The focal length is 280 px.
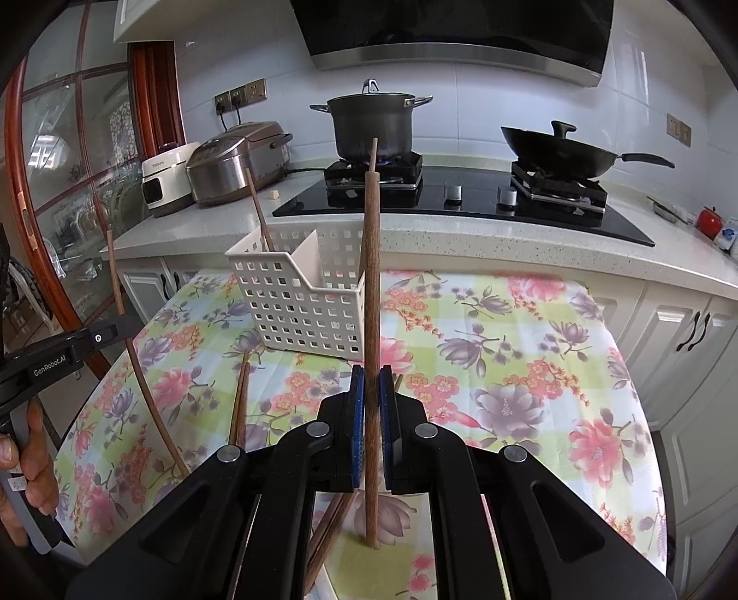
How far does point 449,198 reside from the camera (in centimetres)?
47.2

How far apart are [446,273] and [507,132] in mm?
392

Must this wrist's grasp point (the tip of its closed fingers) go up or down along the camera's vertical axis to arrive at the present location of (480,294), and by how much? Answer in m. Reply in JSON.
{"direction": "up", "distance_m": 0.053}

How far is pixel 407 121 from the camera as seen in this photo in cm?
55.3

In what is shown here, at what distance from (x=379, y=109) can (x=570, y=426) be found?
2.090 feet

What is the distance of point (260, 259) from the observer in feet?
0.892

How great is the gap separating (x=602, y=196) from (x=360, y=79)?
0.803 metres

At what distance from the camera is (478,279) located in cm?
44.8

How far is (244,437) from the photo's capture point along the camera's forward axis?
26.1cm

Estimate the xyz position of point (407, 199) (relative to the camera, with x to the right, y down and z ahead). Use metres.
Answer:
(0.070, -0.206, 0.526)

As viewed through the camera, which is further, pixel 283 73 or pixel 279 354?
pixel 283 73

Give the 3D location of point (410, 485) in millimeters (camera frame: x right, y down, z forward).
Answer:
(11, 50, 67)

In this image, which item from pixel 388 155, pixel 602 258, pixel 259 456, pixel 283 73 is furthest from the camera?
pixel 283 73

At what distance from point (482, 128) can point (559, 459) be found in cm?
93.0

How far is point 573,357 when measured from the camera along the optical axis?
305mm

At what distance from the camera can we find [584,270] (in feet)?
1.269

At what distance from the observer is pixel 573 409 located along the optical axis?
246 mm

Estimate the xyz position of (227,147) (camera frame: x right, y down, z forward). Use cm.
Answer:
(-37.9, -41.6, 59.7)

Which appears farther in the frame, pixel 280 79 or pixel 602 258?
pixel 280 79

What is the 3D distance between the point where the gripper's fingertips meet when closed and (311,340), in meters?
0.216

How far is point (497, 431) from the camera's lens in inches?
9.71

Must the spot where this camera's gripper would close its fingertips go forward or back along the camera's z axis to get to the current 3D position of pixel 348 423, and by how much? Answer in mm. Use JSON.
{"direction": "back", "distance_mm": 45}

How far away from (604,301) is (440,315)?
13.77 inches

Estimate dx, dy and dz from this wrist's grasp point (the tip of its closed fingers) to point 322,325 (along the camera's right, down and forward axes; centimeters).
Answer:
(-5.5, -1.4, 18.4)

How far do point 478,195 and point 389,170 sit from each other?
19.8cm

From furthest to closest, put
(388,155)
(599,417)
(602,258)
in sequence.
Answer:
(388,155) > (602,258) > (599,417)

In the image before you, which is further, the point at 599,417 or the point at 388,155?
the point at 388,155
